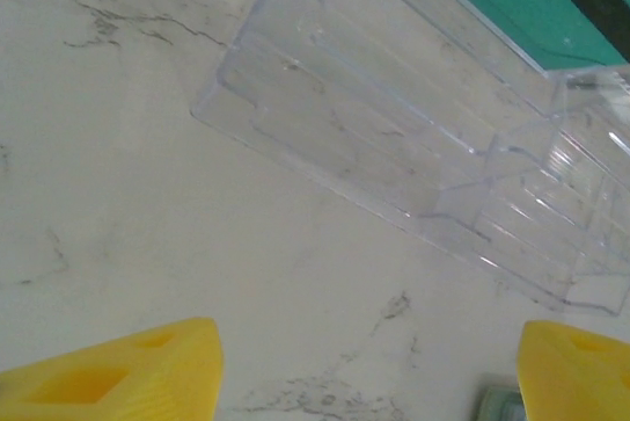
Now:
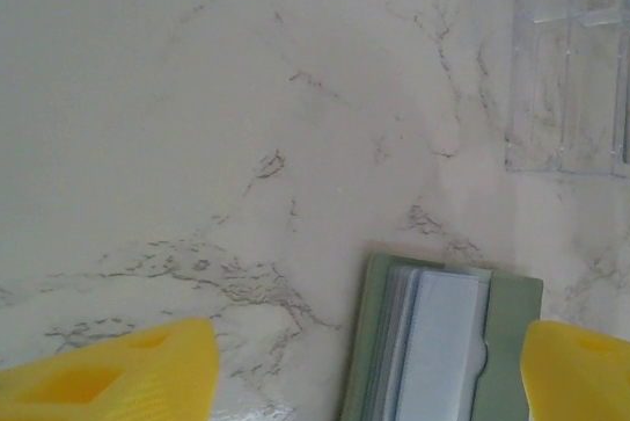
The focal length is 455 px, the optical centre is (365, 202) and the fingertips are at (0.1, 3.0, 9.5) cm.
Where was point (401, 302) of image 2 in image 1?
out of view
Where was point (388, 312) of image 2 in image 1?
out of view
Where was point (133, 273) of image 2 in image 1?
[272, 407]
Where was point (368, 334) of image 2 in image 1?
out of view
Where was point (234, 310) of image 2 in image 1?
out of view
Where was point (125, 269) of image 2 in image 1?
[266, 404]
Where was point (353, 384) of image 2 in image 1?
out of view
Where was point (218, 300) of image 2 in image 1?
out of view
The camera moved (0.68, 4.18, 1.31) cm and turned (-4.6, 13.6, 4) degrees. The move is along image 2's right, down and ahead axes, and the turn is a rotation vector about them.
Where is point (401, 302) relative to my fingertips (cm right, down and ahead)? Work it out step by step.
Match in image 1: out of view, so can't triangulate
Depth ≈ 20.4 cm
Right of the camera = (x − centre x) × depth / focal length = (401 − 365) × 20.4 / 455 = 1.6 cm
Down from the camera = (y − centre y) × depth / focal length = (302 − 202) × 20.4 / 455 = 4.5 cm
Offset = (right, down, depth) − fingertips = (1.6, 4.5, 20.4) − (0.1, 3.0, 9.5) = (1.5, 1.5, 10.9) cm
Between the fingers? no
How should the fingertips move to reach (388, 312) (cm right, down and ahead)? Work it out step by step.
Match in image 1: out of view, so can't triangulate
Depth ≈ 20.3 cm
Right of the camera = (x − centre x) × depth / focal length = (388 − 365) × 20.3 / 455 = 1.0 cm
Down from the camera = (y − centre y) × depth / focal length = (312 − 202) × 20.3 / 455 = 4.9 cm
Offset = (right, down, depth) − fingertips = (1.0, 4.9, 20.3) − (0.1, 3.0, 9.5) = (0.9, 1.9, 10.8) cm
Between the fingers? no
